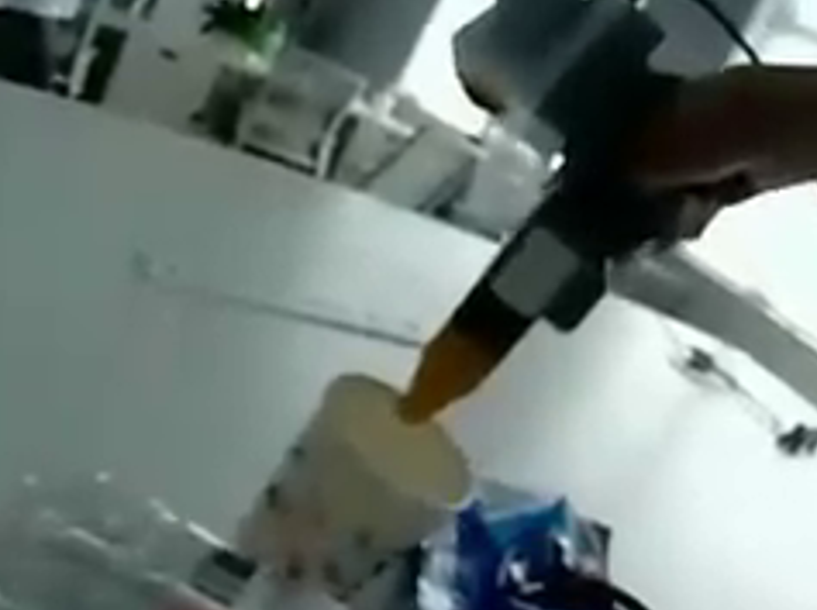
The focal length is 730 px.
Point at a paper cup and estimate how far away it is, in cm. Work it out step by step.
Pixel: (370, 484)
Endpoints: (290, 452), (423, 538)
Span in pixels = √((423 − 290)² + (538 − 452)²) = 158 px
Real span ≈ 5.6 cm
Depth = focal length × real span / span in pixels = 730 × 5.6 / 158 = 25.9 cm
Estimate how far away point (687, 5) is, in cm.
265.2
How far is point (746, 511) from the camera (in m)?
0.65
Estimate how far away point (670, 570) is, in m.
0.47
